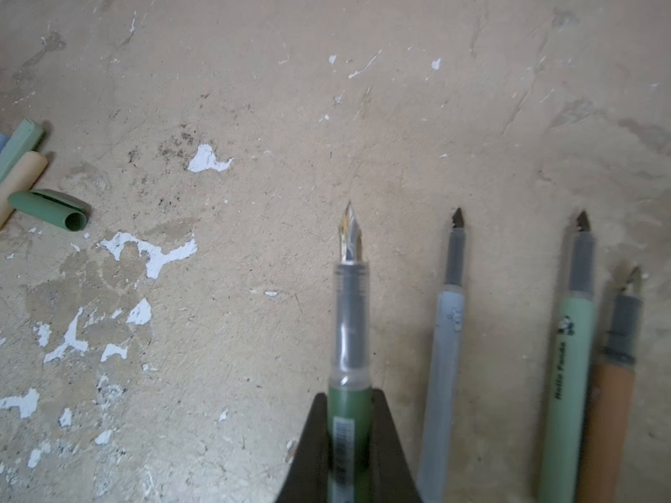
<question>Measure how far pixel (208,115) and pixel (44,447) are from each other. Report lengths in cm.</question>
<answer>20.3cm</answer>
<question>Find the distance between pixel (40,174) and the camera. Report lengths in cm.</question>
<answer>21.2cm</answer>
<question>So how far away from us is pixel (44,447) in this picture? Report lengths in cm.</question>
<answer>15.1cm</answer>
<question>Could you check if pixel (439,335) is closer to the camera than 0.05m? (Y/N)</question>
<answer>N</answer>
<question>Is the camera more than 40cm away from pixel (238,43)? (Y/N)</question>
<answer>N</answer>
